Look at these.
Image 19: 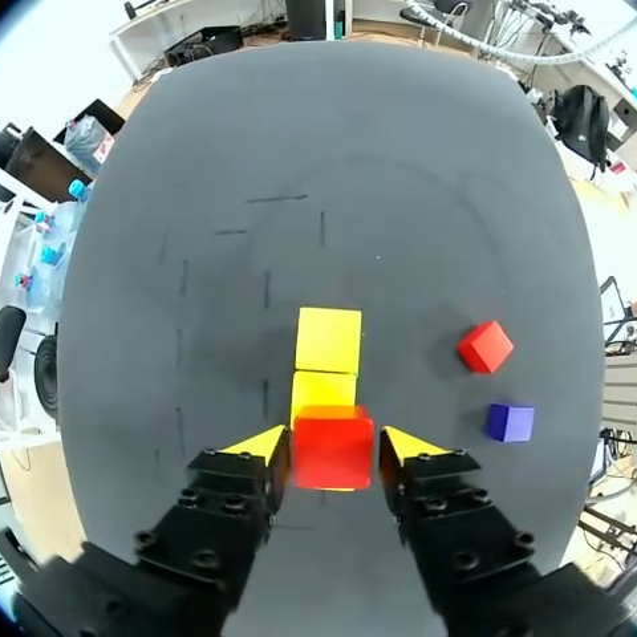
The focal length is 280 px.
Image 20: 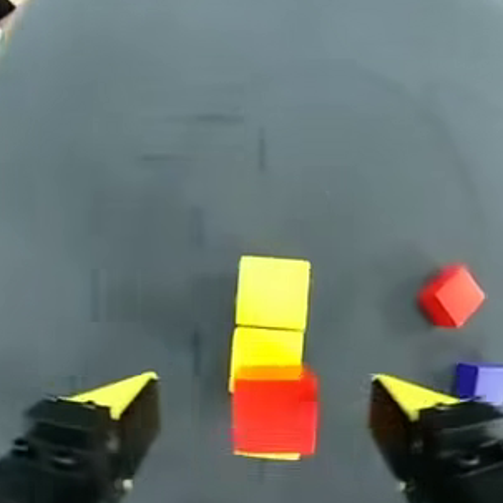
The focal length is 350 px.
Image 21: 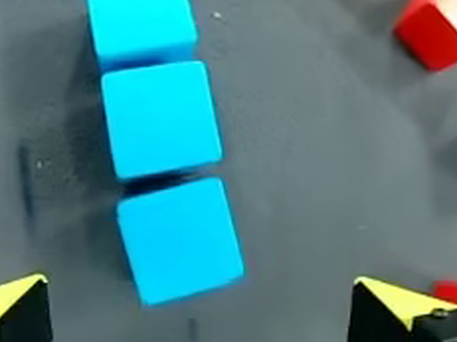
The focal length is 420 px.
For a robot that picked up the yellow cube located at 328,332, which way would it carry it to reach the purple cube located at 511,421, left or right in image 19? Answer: Right.
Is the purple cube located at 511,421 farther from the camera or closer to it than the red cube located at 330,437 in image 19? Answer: Farther.
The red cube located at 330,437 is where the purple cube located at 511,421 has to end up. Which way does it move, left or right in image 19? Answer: Left.
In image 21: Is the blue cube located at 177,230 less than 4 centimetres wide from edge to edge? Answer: Yep.
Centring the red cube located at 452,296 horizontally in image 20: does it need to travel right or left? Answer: Left.
